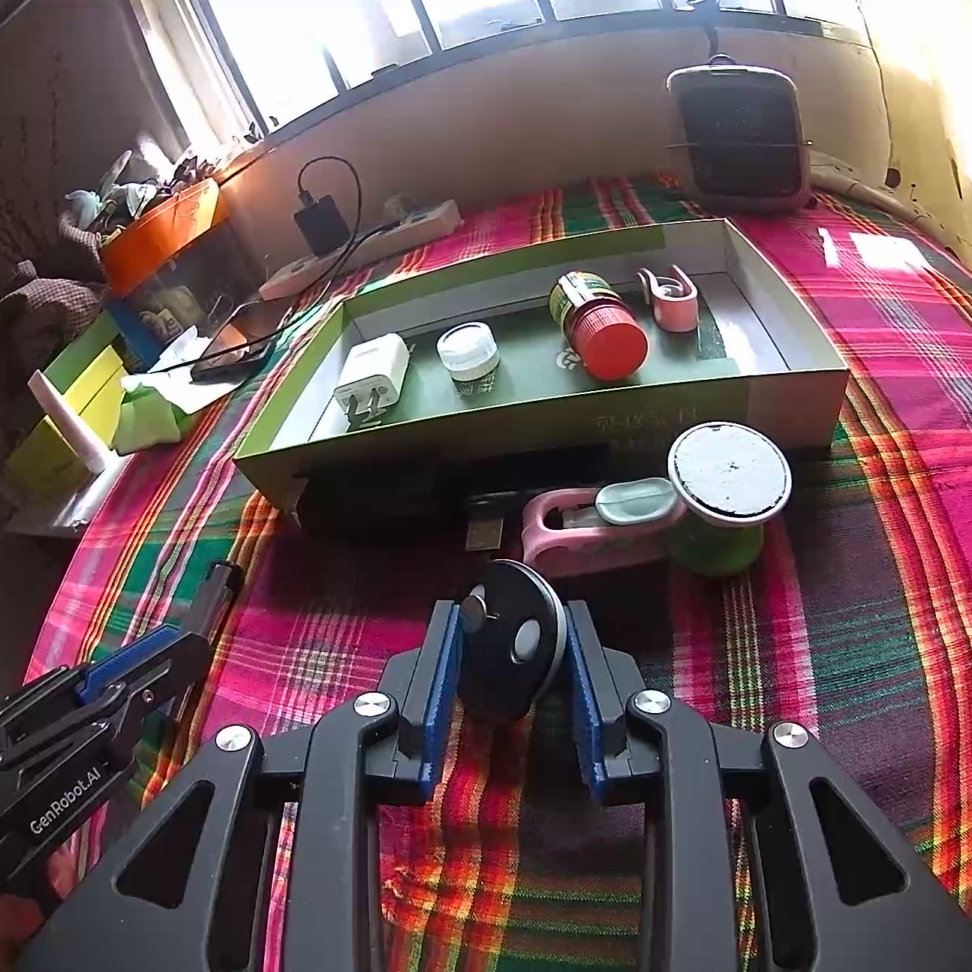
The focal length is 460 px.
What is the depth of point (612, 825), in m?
0.089
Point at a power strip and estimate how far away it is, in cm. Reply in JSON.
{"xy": [371, 248], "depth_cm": 43.8}
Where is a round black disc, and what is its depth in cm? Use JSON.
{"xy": [513, 650], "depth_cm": 10.7}
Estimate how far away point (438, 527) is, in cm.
15.1
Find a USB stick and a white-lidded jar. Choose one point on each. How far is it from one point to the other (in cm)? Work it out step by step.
USB stick: at (486, 530), depth ≈ 14.7 cm
White-lidded jar: at (467, 353), depth ≈ 20.9 cm
Offset in the image plane ≈ 7.9 cm
Depth offset = 20.9 - 14.7 = 6.2 cm
Total distance = √(offset in the image plane² + depth offset²) = √(7.9² + 6.2²) = 10.0 cm
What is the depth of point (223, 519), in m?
0.219
